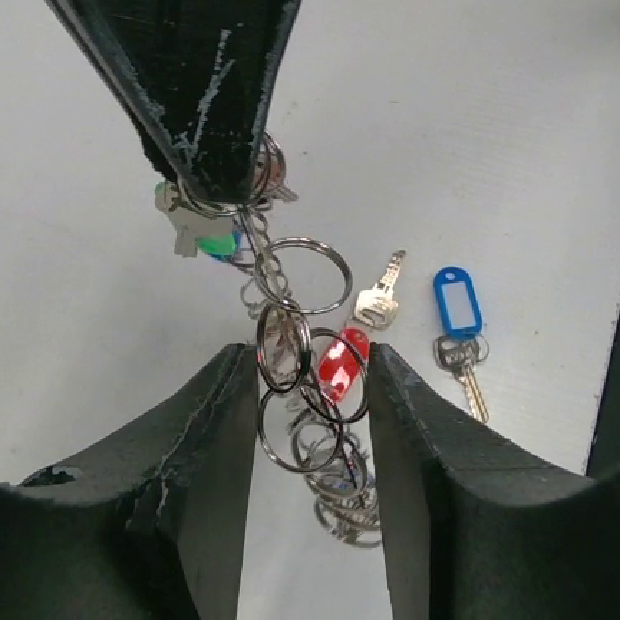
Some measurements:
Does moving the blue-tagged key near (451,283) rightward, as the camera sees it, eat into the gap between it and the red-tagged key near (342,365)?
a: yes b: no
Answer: b
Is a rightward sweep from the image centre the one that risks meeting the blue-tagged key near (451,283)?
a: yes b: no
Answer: a
